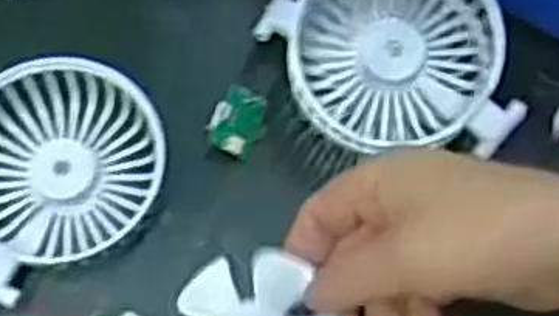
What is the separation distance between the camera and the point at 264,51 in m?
0.459

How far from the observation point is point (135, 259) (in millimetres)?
436

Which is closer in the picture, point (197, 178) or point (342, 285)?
point (342, 285)

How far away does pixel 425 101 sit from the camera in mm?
439

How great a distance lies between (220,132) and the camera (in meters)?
0.448

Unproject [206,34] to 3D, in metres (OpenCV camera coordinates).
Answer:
(-0.034, -0.058, 0.466)

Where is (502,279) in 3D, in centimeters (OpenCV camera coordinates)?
(8.5, 4.6, 37.2)

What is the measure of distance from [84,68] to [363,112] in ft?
0.407

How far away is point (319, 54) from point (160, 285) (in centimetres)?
12.5

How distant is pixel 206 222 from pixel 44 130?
84mm

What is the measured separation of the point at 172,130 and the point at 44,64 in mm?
63

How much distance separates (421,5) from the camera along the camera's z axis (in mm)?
441

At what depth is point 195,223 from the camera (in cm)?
44.4

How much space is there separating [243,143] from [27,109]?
99 mm

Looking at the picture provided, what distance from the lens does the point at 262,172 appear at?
0.448 metres

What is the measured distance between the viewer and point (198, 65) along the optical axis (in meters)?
0.461

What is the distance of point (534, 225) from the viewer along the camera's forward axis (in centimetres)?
36.4

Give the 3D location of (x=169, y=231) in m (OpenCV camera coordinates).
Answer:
(-0.049, 0.033, 0.442)

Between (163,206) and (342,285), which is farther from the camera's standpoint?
(163,206)

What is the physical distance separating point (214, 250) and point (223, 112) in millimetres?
63
